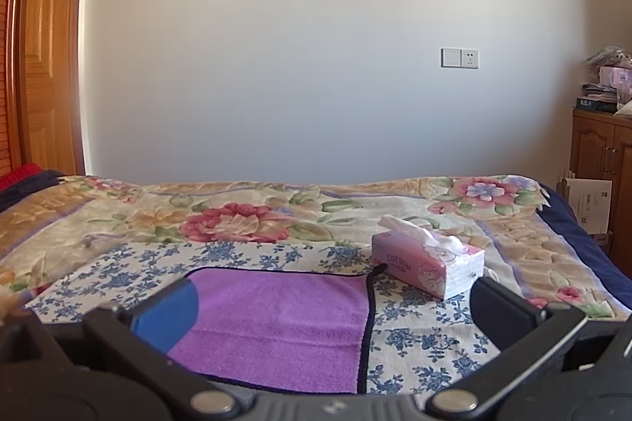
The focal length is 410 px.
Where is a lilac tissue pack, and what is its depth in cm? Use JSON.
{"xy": [431, 262], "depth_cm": 52.5}
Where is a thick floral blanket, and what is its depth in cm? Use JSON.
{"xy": [66, 224], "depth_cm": 78.8}
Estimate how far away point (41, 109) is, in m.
1.55
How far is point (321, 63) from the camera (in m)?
1.75
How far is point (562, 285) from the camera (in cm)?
57.1
